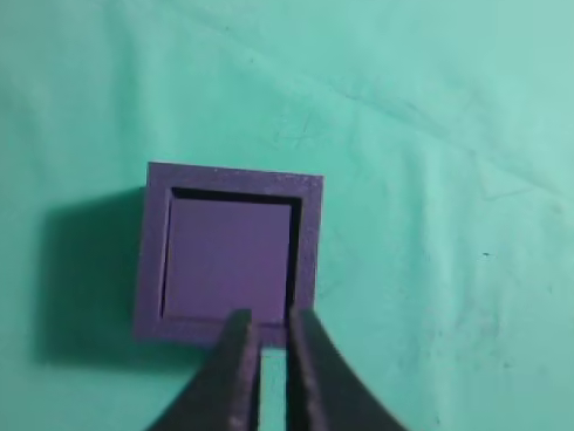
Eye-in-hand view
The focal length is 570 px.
**Question:** For this image, determine the depth of the spot at (542, 428). Tell me briefly.
**Answer:** About 13.6 inches from the camera.

**Question:** For this image, determine the depth of the small block located at (229, 258). Tell me briefly.
**Answer:** About 10.5 inches from the camera.

**Question:** For this image, determine the depth of the spot at (465, 136). Tell me briefly.
**Answer:** About 13.7 inches from the camera.

**Question:** For this image, determine the depth of the spot at (298, 175). Tell me briefly.
**Answer:** About 10.4 inches from the camera.

